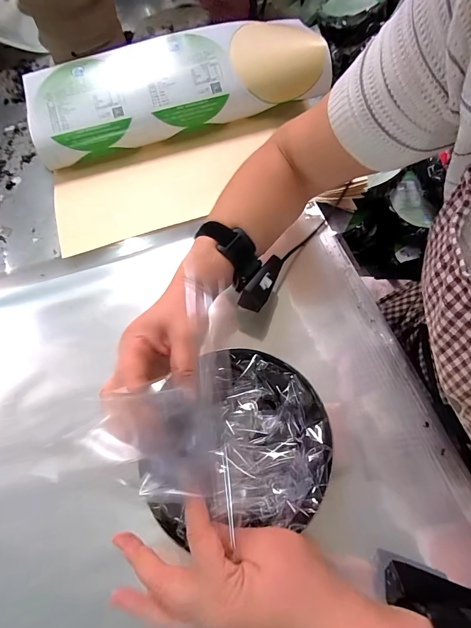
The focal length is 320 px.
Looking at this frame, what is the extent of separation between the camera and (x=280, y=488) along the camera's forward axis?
30.1 cm

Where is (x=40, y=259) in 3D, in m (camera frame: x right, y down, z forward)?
(-0.293, -0.082, 0.487)

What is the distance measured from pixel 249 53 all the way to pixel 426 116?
41.6 cm

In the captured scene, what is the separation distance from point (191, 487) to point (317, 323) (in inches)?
11.82

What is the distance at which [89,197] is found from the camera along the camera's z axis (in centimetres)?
53.5

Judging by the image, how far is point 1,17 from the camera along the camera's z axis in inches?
32.07

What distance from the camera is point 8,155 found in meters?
0.577

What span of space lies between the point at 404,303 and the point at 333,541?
30.3cm

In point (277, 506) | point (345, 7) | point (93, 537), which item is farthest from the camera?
point (345, 7)

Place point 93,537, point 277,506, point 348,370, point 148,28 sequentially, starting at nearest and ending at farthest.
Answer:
point 277,506, point 93,537, point 348,370, point 148,28

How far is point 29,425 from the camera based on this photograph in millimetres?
385

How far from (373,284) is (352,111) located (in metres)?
0.279

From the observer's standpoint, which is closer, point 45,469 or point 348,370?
point 45,469

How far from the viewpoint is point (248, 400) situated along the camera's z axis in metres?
0.346

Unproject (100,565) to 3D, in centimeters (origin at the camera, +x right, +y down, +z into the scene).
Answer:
(-13.5, 25.1, 32.4)

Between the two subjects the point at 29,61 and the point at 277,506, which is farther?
the point at 29,61

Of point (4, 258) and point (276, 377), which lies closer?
point (276, 377)

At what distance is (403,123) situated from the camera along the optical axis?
0.253 metres

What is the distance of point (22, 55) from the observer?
0.698 m

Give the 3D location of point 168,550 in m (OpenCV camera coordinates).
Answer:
(-0.055, 0.196, 0.269)

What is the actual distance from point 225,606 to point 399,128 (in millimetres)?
378

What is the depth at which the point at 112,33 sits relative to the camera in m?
0.600

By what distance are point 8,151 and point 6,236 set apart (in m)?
0.194
